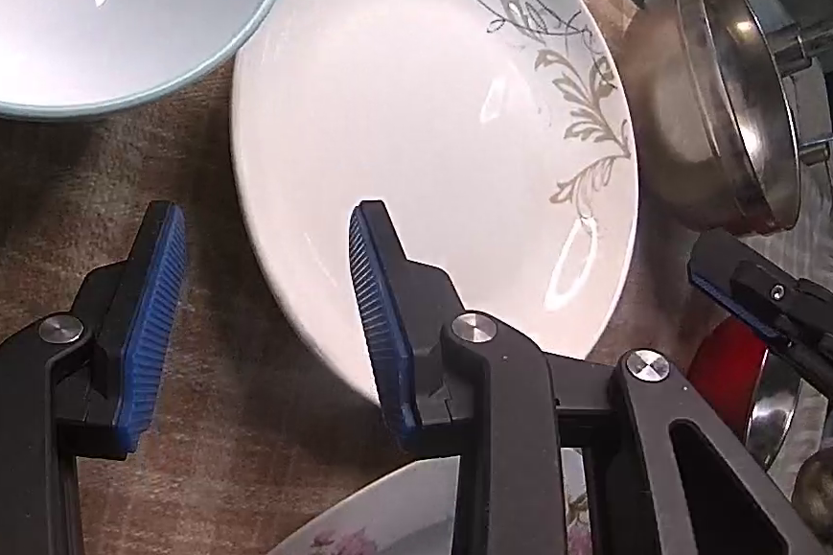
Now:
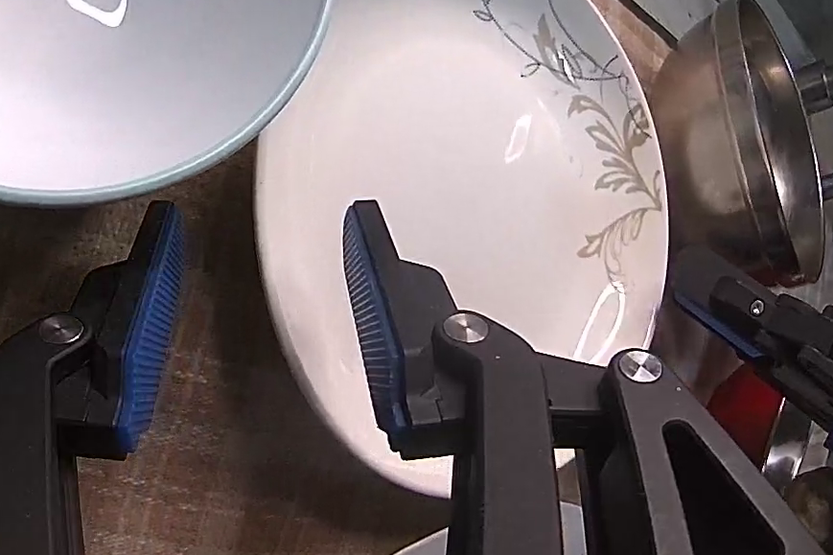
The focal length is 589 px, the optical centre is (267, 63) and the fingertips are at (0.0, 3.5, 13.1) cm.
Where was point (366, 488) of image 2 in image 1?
[352, 420]
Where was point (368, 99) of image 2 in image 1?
[338, 54]
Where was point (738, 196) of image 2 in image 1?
[705, 144]
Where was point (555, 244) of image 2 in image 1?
[527, 191]
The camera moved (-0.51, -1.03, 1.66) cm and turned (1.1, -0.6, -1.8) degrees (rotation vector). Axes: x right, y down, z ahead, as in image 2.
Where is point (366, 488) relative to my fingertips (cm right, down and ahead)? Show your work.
In image 1: (352, 420)
Lens distortion: too large to triangulate
Depth ≈ 14.2 cm
Right of the camera ≈ 3.0 cm
Down from the camera ≈ 12.8 cm
Offset = (right, down, depth) − fingertips = (3.0, 12.8, 14.2) − (0.0, 3.5, 13.1) = (3.0, 9.3, 1.1) cm
Is that point where the fingertips would close? no
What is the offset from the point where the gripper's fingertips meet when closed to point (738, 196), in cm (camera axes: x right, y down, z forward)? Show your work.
In image 1: (705, 144)
Lens distortion: too large to triangulate
Depth ≈ 17.2 cm
Right of the camera ≈ 18.5 cm
Down from the camera ≈ 5.3 cm
Offset = (right, down, depth) − fingertips = (18.5, 5.3, 17.2) − (0.0, 3.5, 13.1) = (18.5, 1.8, 4.1) cm
Is that point where the fingertips would close? no
